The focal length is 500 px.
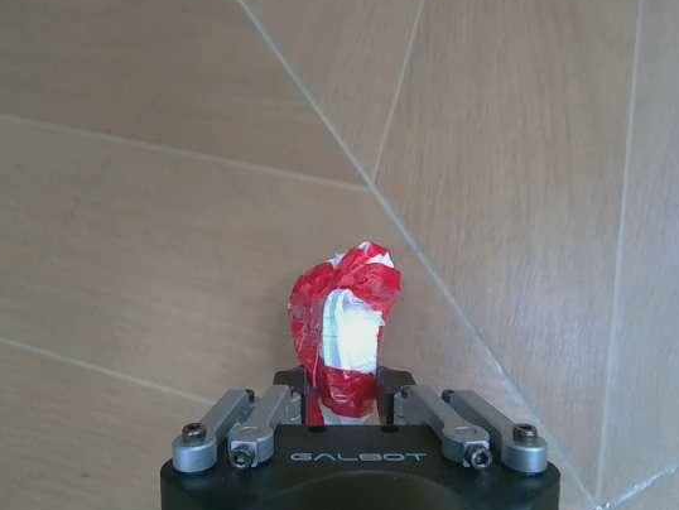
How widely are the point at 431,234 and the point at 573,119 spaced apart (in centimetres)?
11.6

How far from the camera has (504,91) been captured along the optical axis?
31.3 centimetres

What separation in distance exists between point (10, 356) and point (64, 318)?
3.5 centimetres

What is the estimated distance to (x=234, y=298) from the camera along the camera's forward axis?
27.0 centimetres

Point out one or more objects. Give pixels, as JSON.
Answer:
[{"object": "crumpled red-and-white wrapper", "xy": [345, 326]}]

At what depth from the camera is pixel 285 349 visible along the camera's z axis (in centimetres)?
25.7

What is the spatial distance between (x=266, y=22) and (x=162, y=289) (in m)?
0.201

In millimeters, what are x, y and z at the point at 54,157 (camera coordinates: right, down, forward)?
(-184, -63, 310)

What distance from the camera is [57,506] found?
23.2 cm

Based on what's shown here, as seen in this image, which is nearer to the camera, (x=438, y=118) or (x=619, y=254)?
(x=619, y=254)

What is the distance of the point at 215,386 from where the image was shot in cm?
25.2

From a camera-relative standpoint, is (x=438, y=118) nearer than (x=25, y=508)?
No

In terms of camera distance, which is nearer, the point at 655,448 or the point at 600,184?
the point at 655,448

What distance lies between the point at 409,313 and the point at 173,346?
0.419 feet

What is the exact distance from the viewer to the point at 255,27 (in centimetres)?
34.3

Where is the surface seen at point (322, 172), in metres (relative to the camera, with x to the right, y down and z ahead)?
(-0.010, -0.049, 0.297)

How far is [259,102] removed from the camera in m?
0.319

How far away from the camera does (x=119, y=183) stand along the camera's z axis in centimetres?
30.1
